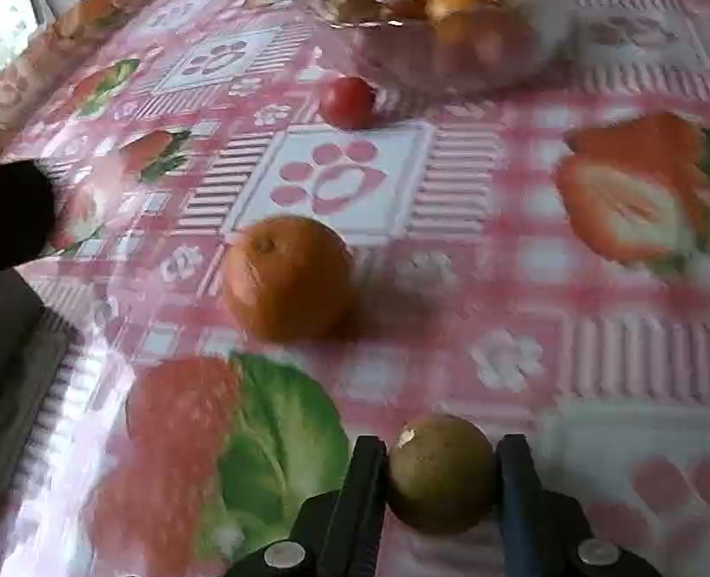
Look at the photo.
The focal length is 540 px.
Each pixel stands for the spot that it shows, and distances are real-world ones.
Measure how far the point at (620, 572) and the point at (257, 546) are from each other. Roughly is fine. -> Around 4 inches.
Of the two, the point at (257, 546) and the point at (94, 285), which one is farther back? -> The point at (94, 285).
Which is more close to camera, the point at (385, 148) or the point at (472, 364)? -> The point at (472, 364).
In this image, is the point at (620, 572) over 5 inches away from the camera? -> No.
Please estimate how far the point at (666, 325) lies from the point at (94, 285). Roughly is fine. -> Around 9 inches.
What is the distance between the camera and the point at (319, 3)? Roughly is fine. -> Around 9 inches.
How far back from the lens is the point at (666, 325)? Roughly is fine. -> Around 5 inches.
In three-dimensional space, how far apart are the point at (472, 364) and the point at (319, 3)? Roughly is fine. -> Around 7 inches.
